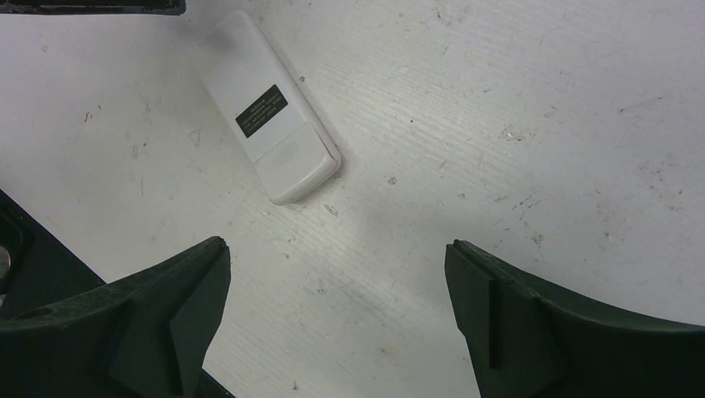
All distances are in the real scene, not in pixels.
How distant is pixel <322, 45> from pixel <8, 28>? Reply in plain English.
It's about 32.1 cm.
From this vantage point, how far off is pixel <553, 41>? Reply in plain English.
About 21.3 cm.
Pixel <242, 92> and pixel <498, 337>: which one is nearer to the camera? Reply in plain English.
Pixel <498, 337>, by the look of it.
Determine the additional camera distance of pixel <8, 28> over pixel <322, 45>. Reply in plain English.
Looks like 8.8 cm.
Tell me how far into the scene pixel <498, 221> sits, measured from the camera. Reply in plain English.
It's about 22.0 cm away.
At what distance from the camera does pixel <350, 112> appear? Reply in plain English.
Its depth is about 24.6 cm.
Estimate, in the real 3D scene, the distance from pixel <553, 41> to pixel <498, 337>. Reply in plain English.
Approximately 18.5 cm.
